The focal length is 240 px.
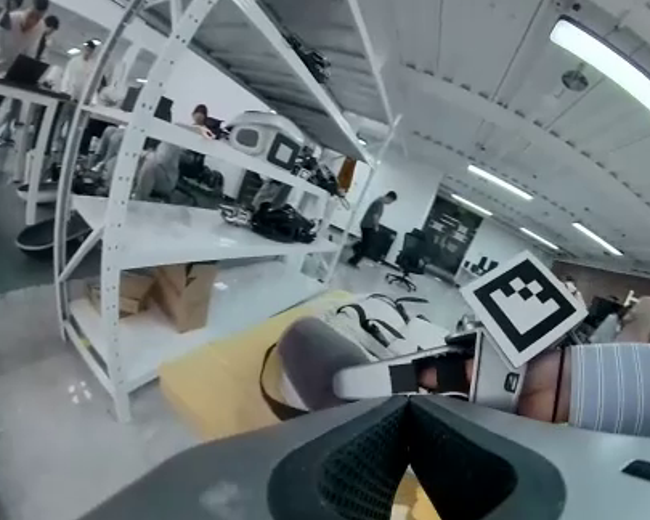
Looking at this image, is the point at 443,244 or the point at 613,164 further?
the point at 443,244

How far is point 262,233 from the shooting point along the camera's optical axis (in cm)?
154.8

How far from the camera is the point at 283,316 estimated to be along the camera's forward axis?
1.783ft

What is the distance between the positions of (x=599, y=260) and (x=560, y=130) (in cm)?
377.2

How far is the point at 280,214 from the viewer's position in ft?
5.50

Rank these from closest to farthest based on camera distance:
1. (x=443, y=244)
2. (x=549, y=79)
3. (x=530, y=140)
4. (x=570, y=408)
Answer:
1. (x=570, y=408)
2. (x=549, y=79)
3. (x=530, y=140)
4. (x=443, y=244)

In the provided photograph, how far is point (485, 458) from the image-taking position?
44 millimetres

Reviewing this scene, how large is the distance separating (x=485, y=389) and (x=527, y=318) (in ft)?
0.17

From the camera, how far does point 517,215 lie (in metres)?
4.33

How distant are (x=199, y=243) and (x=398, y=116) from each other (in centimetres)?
208.5

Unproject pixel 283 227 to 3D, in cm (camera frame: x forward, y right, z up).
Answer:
(165.1, -27.5, 21.5)

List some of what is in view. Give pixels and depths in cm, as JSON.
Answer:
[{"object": "cloth", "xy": [310, 355], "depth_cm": 21.9}]

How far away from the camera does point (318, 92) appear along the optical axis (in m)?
1.05

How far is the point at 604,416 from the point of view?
5.9 centimetres

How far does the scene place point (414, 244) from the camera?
4517mm

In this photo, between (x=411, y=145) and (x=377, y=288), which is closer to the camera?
(x=377, y=288)

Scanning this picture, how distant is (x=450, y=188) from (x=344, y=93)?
391.8 centimetres

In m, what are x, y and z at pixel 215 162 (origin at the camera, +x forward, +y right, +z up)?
(4.007, -1.848, 1.577)
